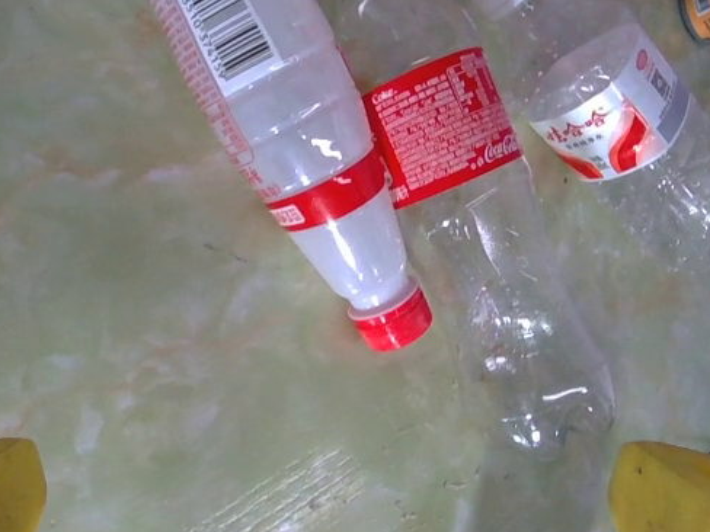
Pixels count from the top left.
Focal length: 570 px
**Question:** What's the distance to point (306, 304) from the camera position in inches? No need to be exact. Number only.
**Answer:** 9

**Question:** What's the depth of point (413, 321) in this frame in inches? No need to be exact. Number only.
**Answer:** 9

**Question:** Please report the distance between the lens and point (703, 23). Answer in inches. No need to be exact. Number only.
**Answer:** 17

